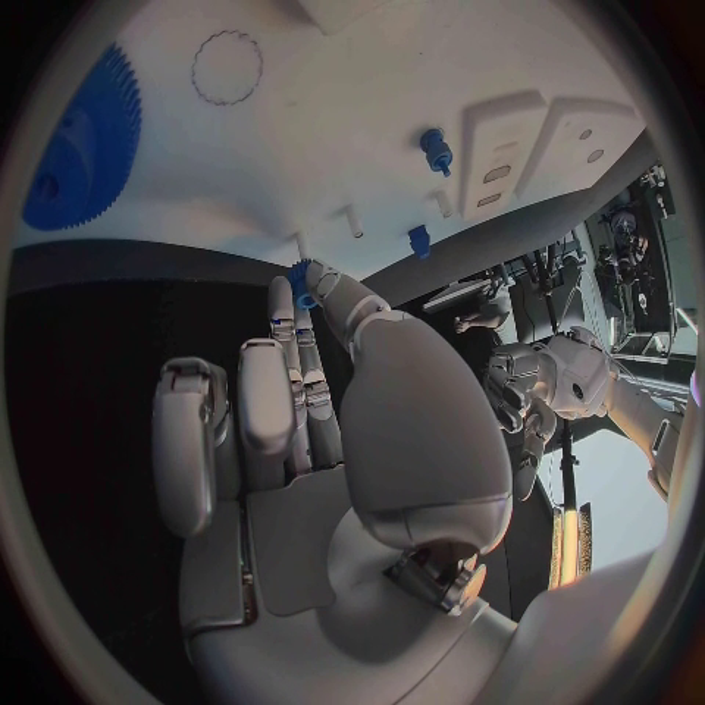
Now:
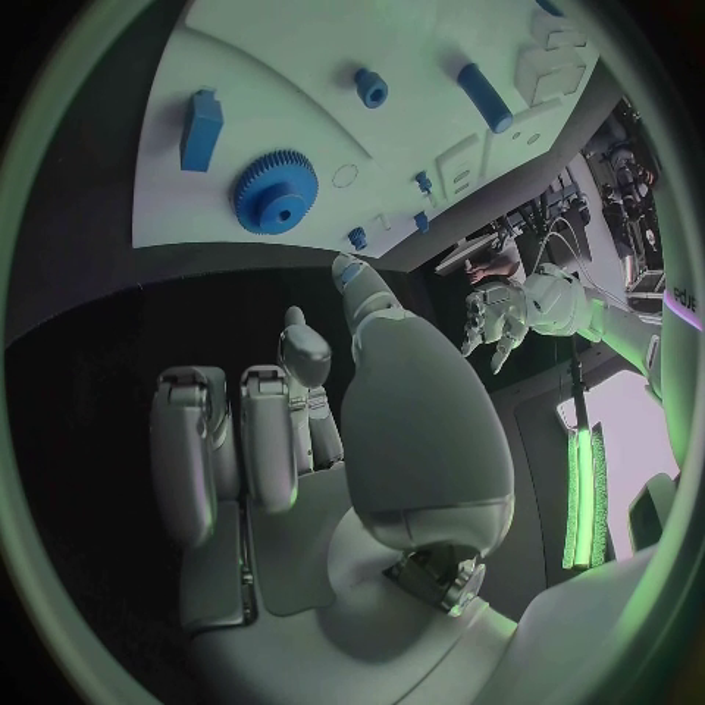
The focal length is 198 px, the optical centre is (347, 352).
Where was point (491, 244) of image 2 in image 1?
[482, 290]
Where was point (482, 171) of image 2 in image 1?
[522, 180]
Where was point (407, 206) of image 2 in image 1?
[400, 206]
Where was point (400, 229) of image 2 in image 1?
[381, 246]
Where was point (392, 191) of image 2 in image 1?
[374, 158]
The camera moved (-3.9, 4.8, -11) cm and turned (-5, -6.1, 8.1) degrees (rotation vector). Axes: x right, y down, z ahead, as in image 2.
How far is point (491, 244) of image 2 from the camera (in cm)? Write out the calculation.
Match in image 1: (482, 290)
Lens distortion: too large to triangulate
Depth ≈ 134.0 cm
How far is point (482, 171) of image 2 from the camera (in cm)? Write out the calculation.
Match in image 1: (522, 180)
Lens distortion: too large to triangulate
Depth ≈ 19.1 cm
